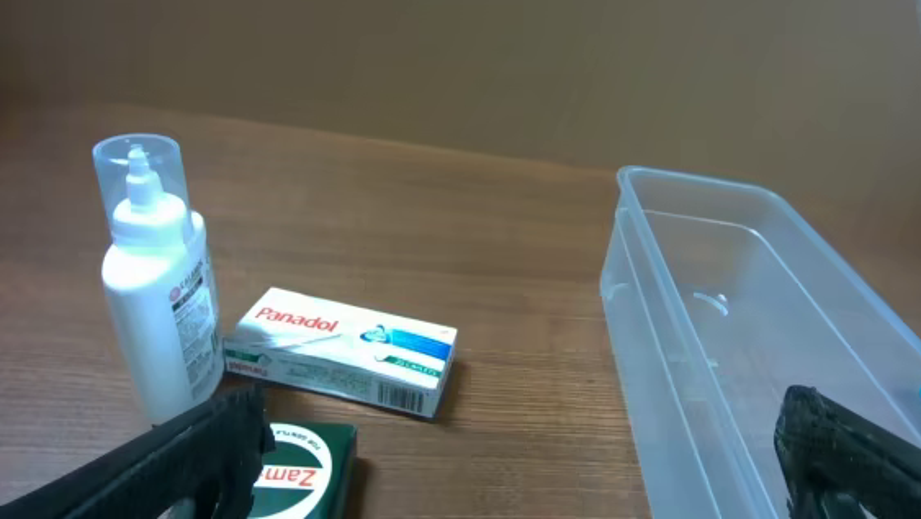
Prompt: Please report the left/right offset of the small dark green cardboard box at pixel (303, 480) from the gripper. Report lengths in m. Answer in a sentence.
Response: The side-to-side move that centers the gripper on the small dark green cardboard box at pixel (303, 480) is 0.093 m left.

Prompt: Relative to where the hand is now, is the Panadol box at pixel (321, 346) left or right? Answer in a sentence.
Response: Compared with the jaws, the Panadol box at pixel (321, 346) is off to the left.

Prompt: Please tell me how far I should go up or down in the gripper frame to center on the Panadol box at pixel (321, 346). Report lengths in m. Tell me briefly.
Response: Go 0.113 m down.

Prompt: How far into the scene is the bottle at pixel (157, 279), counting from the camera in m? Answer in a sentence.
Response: In this image, the depth of the bottle at pixel (157, 279) is roughly 0.222 m.

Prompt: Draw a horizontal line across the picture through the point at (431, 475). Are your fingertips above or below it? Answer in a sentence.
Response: The fingertips appear above the point at (431, 475) in the picture.

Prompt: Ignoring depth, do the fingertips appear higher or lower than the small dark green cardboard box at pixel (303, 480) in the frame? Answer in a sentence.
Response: In the frame, the fingertips appear higher than the small dark green cardboard box at pixel (303, 480).

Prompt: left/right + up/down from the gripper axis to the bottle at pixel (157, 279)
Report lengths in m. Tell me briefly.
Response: Move 0.154 m left and 0.046 m down.

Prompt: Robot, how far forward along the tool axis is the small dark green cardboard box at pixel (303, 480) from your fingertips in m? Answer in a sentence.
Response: For the fingertips to be even with the small dark green cardboard box at pixel (303, 480), the arm must advance 0.082 m.

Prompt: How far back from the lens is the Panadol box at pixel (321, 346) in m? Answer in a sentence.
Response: The camera is separated from the Panadol box at pixel (321, 346) by 0.288 m.

